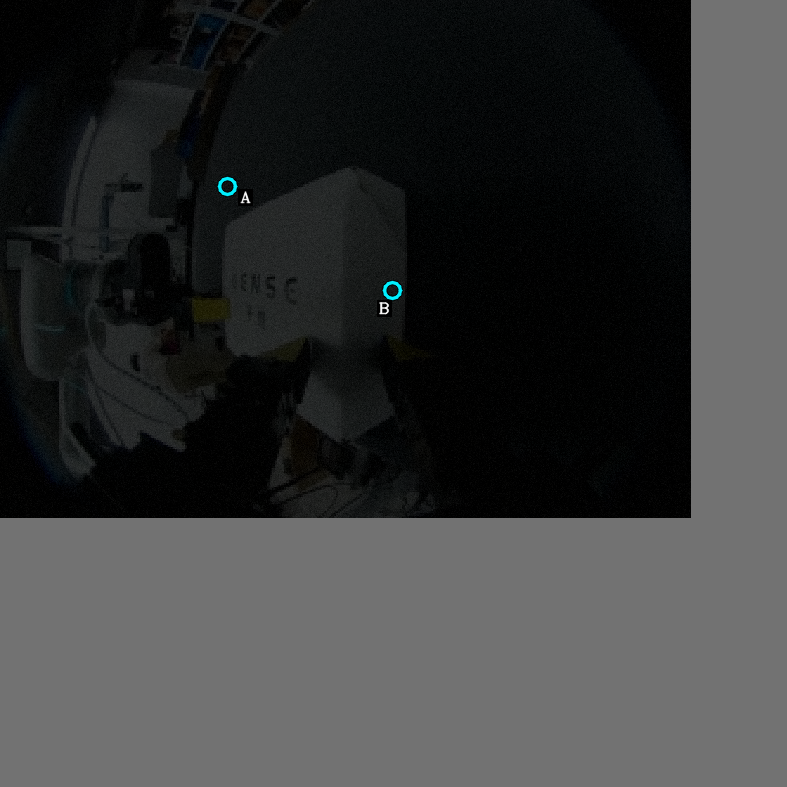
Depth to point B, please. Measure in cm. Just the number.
10.9
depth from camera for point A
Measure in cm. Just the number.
38.0
